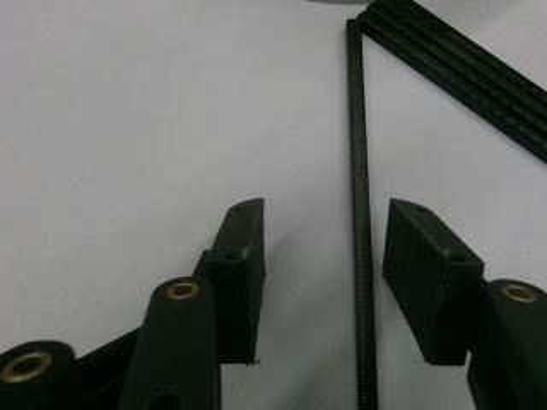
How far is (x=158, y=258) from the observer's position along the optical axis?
11.4cm

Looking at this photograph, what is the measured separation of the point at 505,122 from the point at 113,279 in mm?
138

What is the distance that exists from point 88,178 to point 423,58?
128 millimetres

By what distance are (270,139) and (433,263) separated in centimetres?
7.6

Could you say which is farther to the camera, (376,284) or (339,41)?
(339,41)

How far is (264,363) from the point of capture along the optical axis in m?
0.100

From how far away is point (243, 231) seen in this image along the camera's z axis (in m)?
0.079

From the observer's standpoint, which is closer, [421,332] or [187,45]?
[421,332]

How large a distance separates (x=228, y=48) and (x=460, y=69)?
0.297 feet

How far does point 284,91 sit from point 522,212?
91 mm

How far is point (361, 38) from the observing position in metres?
0.144

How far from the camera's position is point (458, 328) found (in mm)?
69

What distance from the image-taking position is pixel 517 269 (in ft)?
0.345

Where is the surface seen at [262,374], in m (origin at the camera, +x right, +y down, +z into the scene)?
(-0.003, 0.045, 0.098)

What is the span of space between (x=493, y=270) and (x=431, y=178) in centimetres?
3.4

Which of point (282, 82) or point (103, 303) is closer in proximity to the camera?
point (103, 303)

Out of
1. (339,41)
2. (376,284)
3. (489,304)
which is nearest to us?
(489,304)

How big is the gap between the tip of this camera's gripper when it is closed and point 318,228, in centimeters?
0.3

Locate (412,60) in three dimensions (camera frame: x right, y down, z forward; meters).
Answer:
(0.053, -0.055, 0.139)

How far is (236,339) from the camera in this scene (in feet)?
0.239

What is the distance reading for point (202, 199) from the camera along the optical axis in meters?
0.122

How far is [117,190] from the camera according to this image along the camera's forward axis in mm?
126

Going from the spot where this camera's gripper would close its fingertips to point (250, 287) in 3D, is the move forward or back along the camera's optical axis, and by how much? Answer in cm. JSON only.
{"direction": "back", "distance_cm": 4.1}

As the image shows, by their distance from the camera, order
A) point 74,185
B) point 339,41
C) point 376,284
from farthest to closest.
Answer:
point 339,41
point 74,185
point 376,284

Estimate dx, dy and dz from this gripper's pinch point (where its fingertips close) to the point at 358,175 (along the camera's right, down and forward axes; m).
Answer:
(0.012, -0.017, 0.007)

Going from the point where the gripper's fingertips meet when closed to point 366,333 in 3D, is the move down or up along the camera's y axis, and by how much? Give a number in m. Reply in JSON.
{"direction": "down", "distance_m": 0.027}

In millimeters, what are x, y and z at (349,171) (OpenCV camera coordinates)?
(25, -11, 123)
